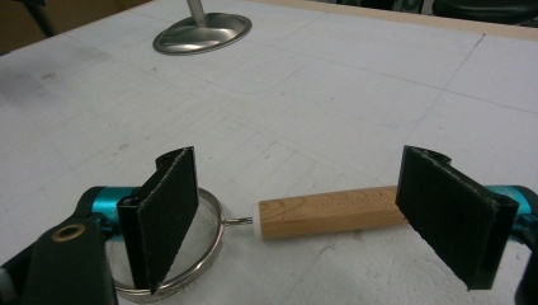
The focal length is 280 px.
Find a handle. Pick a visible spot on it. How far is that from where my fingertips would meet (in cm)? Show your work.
Where the fingertips would meet: pixel (290, 168), depth ≈ 11.2 cm
Handle: pixel (330, 211), depth ≈ 14.3 cm
Ahead = object depth − fingertip depth = 14.3 − 11.2 = 3.1 cm
Right of the fingertips ≈ 2.3 cm
Down from the fingertips ≈ 2.4 cm
Straight-line distance = √(ahead² + right² + down²) = √(3.1² + 2.3² + 2.4²) = 4.5 cm
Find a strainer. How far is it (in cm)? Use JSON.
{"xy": [190, 253], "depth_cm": 15.4}
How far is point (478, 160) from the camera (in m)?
0.17
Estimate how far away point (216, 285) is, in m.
0.14
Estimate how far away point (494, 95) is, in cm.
21.7
